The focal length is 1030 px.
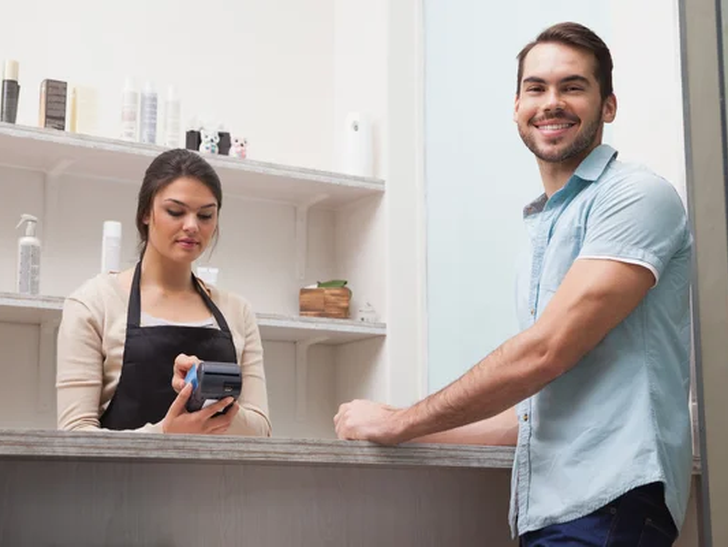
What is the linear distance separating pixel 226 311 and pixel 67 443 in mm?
1190

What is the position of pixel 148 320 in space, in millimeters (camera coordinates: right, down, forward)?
(-495, 108, 2370)

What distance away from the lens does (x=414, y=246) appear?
337cm

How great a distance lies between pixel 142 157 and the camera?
3.07 meters

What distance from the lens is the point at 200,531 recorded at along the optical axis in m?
1.65

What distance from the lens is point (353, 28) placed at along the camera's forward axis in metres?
3.63

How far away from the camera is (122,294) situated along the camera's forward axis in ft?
7.78

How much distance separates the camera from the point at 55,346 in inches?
121

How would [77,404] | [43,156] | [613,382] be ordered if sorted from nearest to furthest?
[613,382] → [77,404] → [43,156]

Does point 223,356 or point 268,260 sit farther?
point 268,260

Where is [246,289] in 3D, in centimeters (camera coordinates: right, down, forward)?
(-39, 5, 345)

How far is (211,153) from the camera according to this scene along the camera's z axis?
3164 millimetres

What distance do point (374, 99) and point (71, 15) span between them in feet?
3.30

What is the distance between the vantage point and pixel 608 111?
1.76 m

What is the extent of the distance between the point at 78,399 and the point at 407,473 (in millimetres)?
768

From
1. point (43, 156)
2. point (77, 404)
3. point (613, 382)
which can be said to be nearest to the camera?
point (613, 382)

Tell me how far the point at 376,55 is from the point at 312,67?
1.07 feet

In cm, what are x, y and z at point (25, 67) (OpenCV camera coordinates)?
(-104, -63, 317)

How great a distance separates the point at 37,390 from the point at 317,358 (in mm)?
943

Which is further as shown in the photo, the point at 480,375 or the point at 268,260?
the point at 268,260

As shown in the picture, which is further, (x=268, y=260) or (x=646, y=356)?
(x=268, y=260)

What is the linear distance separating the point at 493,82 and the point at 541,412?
1.65 meters

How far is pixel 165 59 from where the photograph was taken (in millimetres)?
3414
